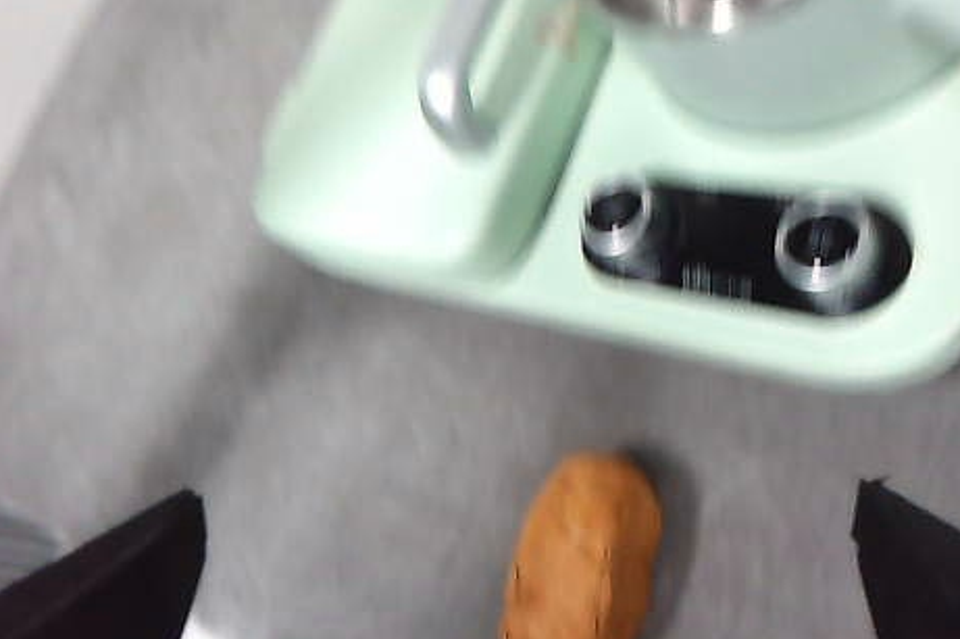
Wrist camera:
Gripper-frame vertical error to the potato?
Jog 15.8 centimeters down.
Determine the left-right offset of the potato from the fingertips.
1.9 centimeters to the right to line up with the potato.
